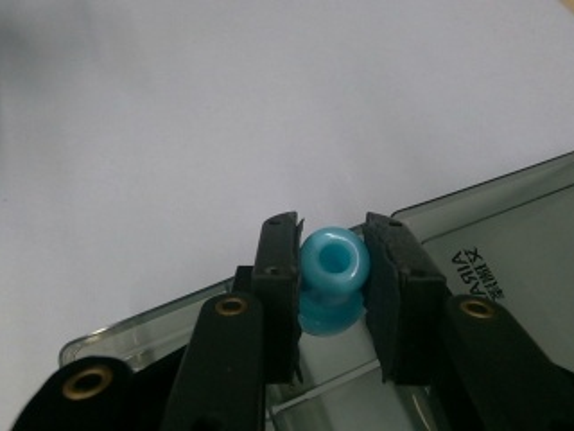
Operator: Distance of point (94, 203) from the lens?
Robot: 0.214 metres
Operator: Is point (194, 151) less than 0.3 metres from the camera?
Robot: Yes
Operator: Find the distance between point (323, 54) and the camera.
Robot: 0.254 metres
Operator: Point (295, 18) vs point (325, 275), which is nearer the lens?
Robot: Point (325, 275)
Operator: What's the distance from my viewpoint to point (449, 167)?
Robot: 0.214 metres
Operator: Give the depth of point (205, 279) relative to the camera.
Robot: 0.193 metres
